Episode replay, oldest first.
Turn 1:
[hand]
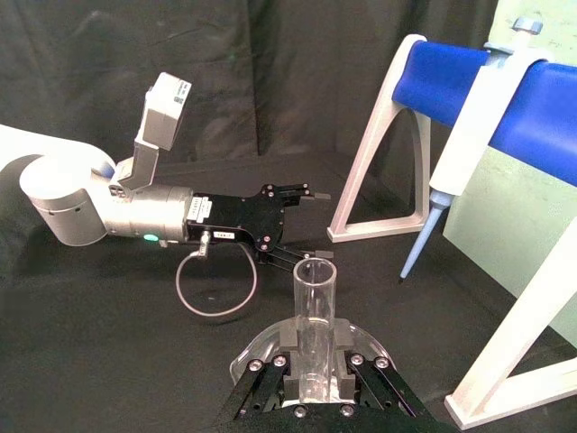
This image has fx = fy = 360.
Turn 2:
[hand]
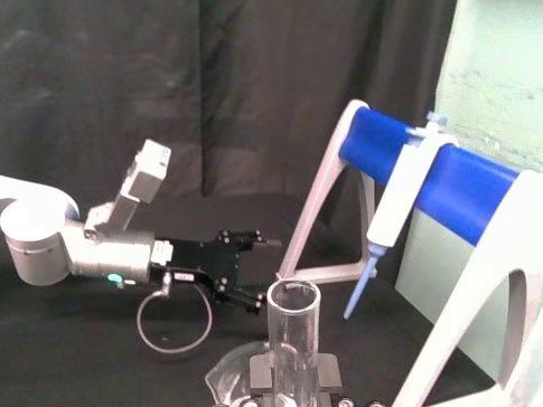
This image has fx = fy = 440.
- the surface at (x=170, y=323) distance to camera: 0.55 meters
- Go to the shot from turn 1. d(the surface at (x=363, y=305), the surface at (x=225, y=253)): 0.20 meters
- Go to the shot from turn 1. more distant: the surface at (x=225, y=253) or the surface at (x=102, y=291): the surface at (x=225, y=253)
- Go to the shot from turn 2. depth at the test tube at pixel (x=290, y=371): 0.13 meters
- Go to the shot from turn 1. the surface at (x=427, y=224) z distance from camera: 0.33 meters
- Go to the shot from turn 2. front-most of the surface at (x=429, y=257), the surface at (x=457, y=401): the surface at (x=457, y=401)
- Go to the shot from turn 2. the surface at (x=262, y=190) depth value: 0.98 meters
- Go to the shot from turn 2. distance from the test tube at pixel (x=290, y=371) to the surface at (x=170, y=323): 0.45 meters
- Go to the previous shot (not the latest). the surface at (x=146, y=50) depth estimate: 0.63 meters
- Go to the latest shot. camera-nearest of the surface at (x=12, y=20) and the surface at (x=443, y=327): the surface at (x=443, y=327)
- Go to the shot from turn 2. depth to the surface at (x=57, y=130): 0.78 meters
